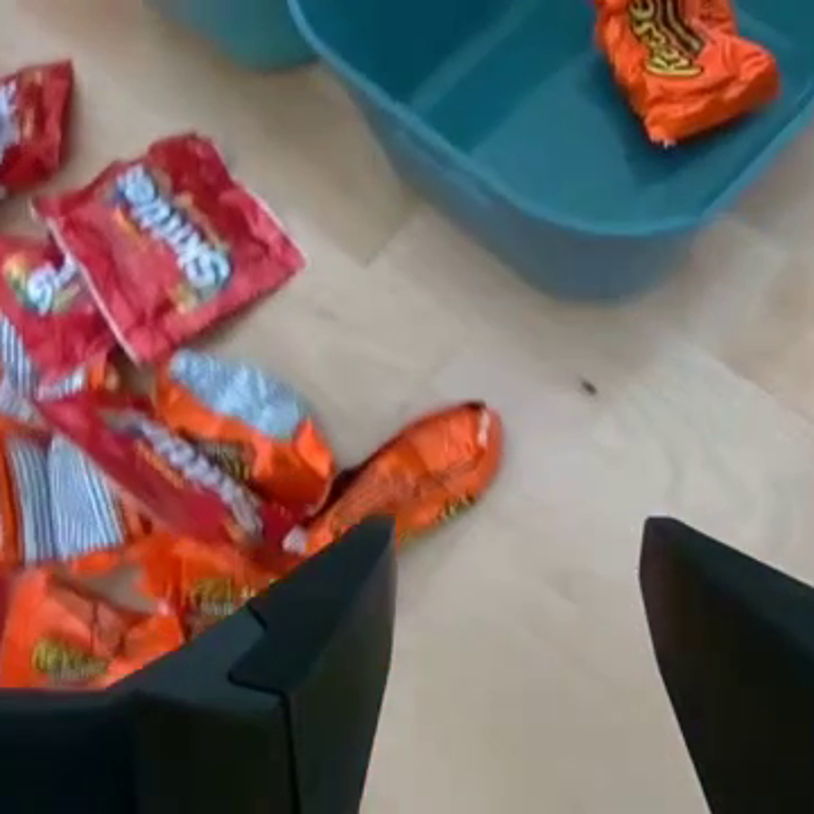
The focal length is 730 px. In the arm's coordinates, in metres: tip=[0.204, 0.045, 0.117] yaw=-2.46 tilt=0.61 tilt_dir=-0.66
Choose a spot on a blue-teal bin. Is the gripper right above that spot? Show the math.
Blue-teal bin: at (478, 75)
Spot straight below the gripper: (550, 562)
Gap right in the image: about -0.023 m
Gap up in the image: about 0.183 m
Image right, in the arm's axes = (cos(yaw), sin(yaw)) = (cos(-2.46), sin(-2.46)) = (-0.777, -0.630)
Image up, in the arm's axes = (-sin(yaw), cos(yaw)) = (0.630, -0.777)
Move = gap right * image right + gap up * image up = -0.023 * (-0.777, -0.630) + 0.183 * (0.630, -0.777) = (0.133, -0.128) m
Goal = tip + move = (0.204, 0.045) + (0.133, -0.128) = (0.337, -0.083) m
Distance to move = sqrt(0.133^2 + (-0.128)^2) = 0.185 m
Lined up (within 0.02 m)? 0.185 >= 0.02, so no
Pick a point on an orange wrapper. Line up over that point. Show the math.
Orange wrapper: at (421, 478)
Spot straight below the gripper: (550, 562)
Gap right in the image: about -0.039 m
Gap up in the image: about 0.025 m
Image right, in the arm's axes = (cos(yaw), sin(yaw)) = (cos(-2.46), sin(-2.46)) = (-0.777, -0.630)
Image up, in the arm's axes = (-sin(yaw), cos(yaw)) = (0.630, -0.777)
Move = gap right * image right + gap up * image up = -0.039 * (-0.777, -0.630) + 0.025 * (0.630, -0.777) = (0.046, 0.005) m
Goal = tip + move = (0.204, 0.045) + (0.046, 0.005) = (0.250, 0.050) m
Distance to move = sqrt(0.046^2 + 0.005^2) = 0.046 m
Lined up to begin with (within 0.02 m)? 0.046 >= 0.02, so no
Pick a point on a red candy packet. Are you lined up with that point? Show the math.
Red candy packet: at (182, 249)
Spot straight below the gripper: (550, 562)
Gap right in the image: about -0.128 m
Gap up in the image: about 0.109 m
Image right, in the arm's axes = (cos(yaw), sin(yaw)) = (cos(-2.46), sin(-2.46)) = (-0.777, -0.630)
Image up, in the arm's axes = (-sin(yaw), cos(yaw)) = (0.630, -0.777)
Move = gap right * image right + gap up * image up = -0.128 * (-0.777, -0.630) + 0.109 * (0.630, -0.777) = (0.168, -0.004) m
Goal = tip + move = (0.204, 0.045) + (0.168, -0.004) = (0.372, 0.041) m
Distance to move = sqrt(0.168^2 + (-0.004)^2) = 0.168 m
Lined up (within 0.02 m)? 0.168 >= 0.02, so no
